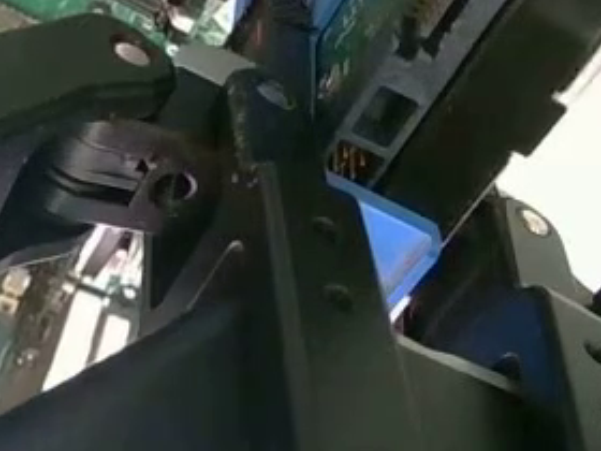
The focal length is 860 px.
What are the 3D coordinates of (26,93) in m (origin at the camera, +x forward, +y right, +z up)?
(0.090, -0.029, 0.014)

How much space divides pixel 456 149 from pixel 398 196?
1.1 cm

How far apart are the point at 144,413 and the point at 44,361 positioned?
404mm

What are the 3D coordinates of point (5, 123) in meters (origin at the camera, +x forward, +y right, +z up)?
(0.085, -0.030, 0.010)

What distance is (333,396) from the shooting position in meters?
0.070

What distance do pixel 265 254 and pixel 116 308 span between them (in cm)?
43.8

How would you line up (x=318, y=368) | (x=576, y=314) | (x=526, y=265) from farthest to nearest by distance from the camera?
1. (x=526, y=265)
2. (x=576, y=314)
3. (x=318, y=368)

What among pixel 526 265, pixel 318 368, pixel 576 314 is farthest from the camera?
pixel 526 265

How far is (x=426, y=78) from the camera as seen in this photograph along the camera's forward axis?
0.110 metres

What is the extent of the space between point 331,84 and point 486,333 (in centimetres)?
4.2

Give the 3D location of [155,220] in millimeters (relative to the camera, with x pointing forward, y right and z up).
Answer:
(109, -18, 1)

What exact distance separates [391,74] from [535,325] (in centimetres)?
3.7

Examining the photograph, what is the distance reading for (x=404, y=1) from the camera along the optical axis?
10.9 cm

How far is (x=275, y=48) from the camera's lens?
0.130m

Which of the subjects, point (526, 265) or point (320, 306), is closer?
point (320, 306)

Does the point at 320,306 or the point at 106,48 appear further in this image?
the point at 106,48

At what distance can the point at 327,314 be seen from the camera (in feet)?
0.257

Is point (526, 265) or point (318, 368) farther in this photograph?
point (526, 265)

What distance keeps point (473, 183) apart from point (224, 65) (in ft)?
0.129

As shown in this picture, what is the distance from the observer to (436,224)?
123 mm

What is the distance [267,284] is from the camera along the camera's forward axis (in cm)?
8.1

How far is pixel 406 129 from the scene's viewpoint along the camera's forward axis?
11.5cm

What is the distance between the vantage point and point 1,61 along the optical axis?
9.3 centimetres
